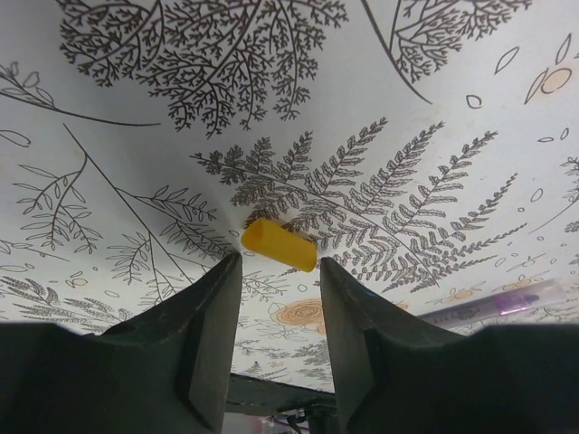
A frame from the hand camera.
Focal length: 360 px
<question>Camera-to-table cover at x=425, y=117 range?</question>
<answer>It's 9.9 cm away.</answer>
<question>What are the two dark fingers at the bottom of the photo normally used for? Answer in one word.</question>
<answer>Gripping</answer>
<question>How much is the width of the item at x=279, y=243?</question>
<answer>I'd estimate 1.1 cm.</answer>
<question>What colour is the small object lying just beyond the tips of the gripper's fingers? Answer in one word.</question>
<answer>Yellow</answer>
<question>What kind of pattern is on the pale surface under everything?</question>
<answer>It is printed with dark fern-like fronds and leafy stems.</answer>
